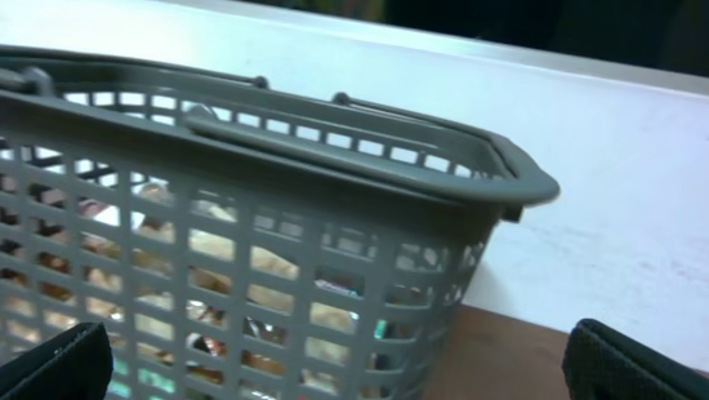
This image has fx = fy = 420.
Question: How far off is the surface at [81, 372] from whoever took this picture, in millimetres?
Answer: It's about 82 millimetres away.

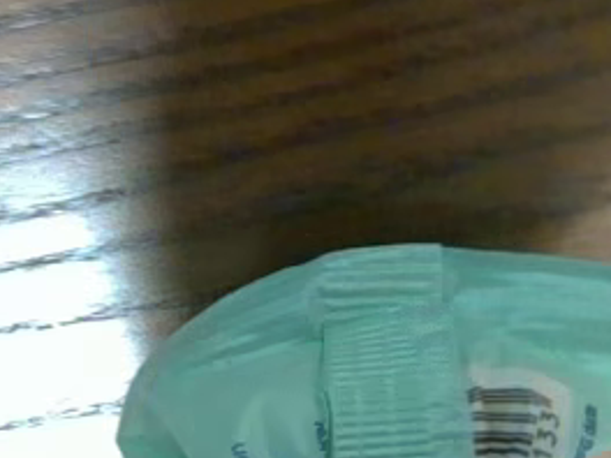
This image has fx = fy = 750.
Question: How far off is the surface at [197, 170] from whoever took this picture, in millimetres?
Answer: It's about 93 millimetres away.

